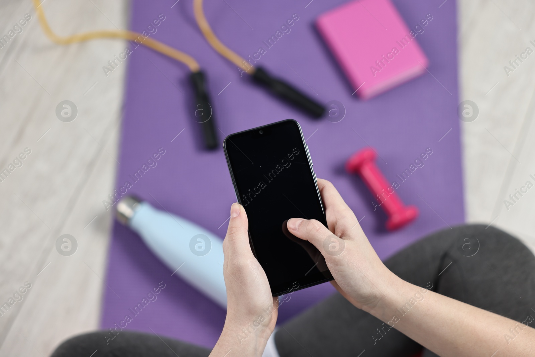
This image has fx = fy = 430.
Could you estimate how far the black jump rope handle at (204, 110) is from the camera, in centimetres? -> 64.5 centimetres or so.
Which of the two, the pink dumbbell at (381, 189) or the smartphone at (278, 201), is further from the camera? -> The pink dumbbell, I'd say.
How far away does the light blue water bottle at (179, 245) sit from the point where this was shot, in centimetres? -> Estimated at 57.3 centimetres.
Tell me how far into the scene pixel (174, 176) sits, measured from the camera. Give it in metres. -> Estimated at 0.646 metres.
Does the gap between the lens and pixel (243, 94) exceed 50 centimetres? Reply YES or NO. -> YES.
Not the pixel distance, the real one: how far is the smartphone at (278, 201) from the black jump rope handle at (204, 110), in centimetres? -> About 26.7 centimetres, straight-line.
